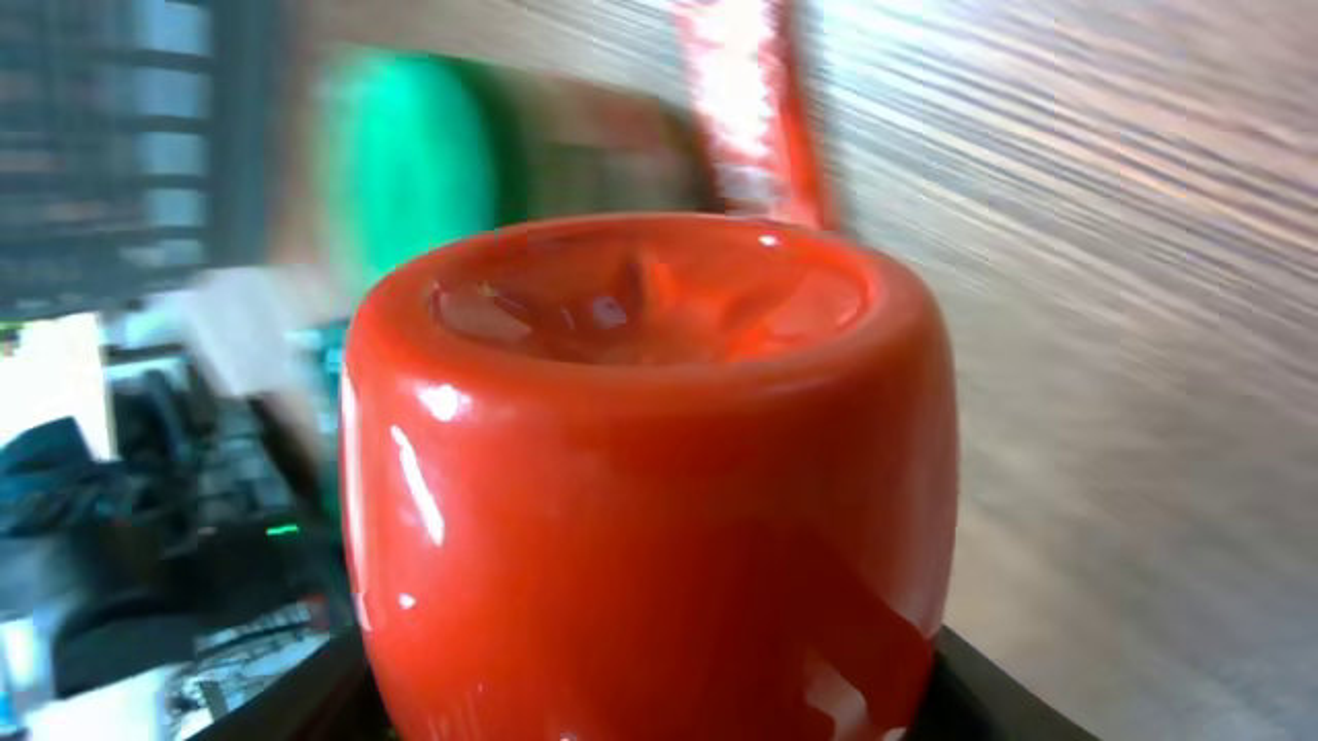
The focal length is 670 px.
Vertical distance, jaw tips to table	11 cm
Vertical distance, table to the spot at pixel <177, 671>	11 cm
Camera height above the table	17 cm
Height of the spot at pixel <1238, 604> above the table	0 cm
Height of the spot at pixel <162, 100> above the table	6 cm
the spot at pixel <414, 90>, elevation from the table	8 cm
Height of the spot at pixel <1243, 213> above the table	0 cm
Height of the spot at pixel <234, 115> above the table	3 cm
